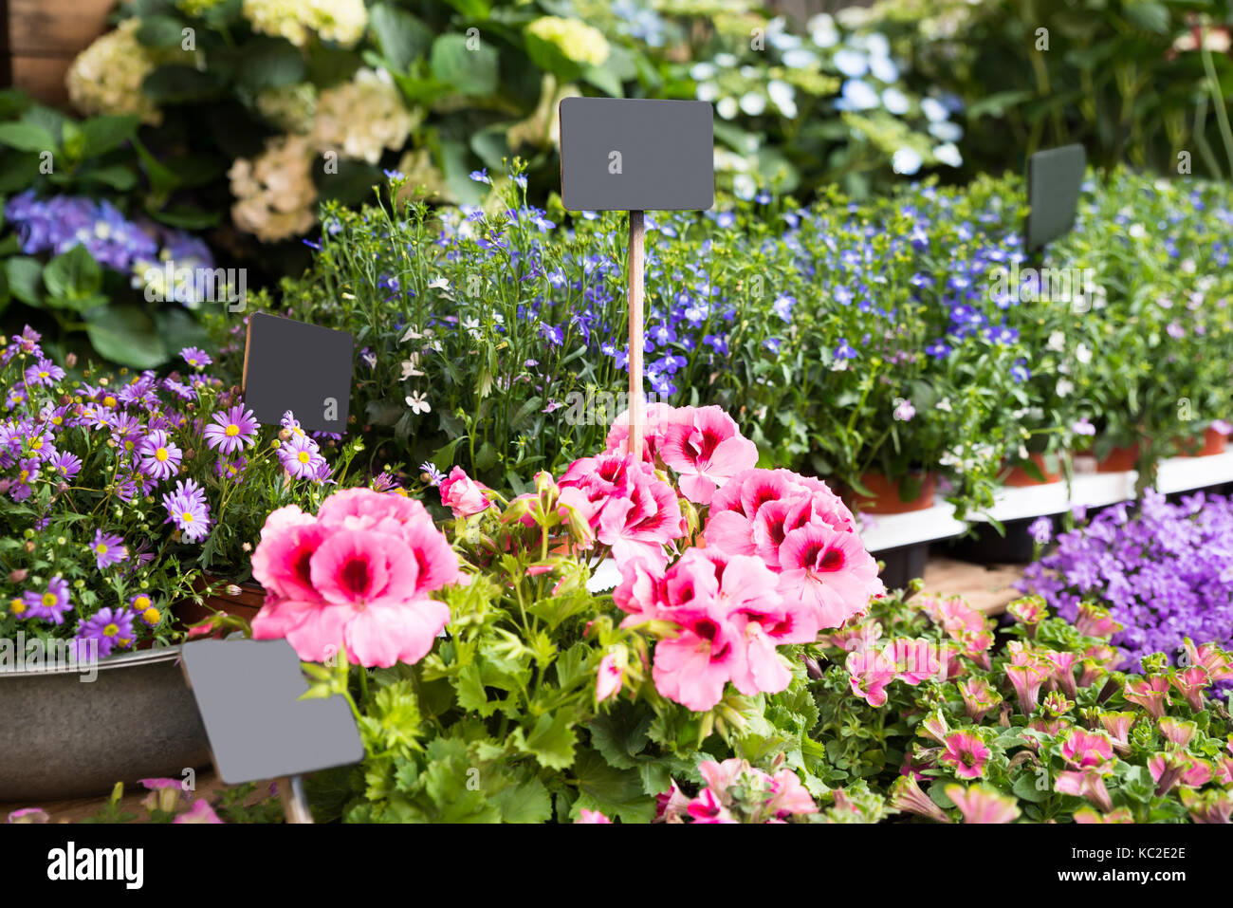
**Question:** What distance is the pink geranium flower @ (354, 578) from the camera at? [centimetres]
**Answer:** 65.9 centimetres

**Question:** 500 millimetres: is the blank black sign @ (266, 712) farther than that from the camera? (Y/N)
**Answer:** Y

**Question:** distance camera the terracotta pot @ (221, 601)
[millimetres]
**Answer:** 823 millimetres

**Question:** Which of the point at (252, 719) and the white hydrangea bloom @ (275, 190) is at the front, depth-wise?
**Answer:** the point at (252, 719)

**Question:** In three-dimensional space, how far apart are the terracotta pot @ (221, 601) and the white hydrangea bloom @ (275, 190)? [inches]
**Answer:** 28.0 inches

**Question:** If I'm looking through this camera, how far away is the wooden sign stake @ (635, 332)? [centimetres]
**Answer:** 79.3 centimetres

